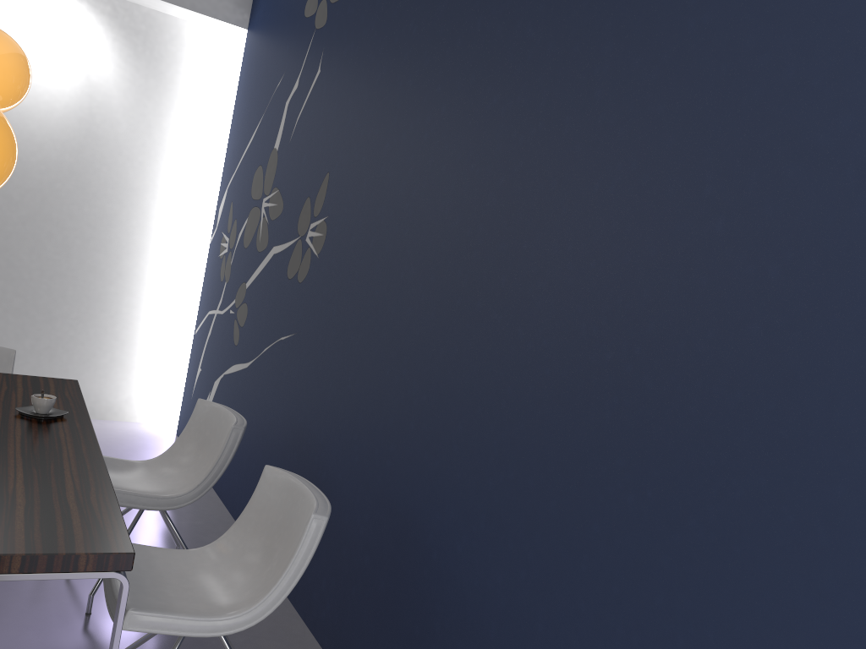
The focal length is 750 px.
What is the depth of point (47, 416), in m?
2.837
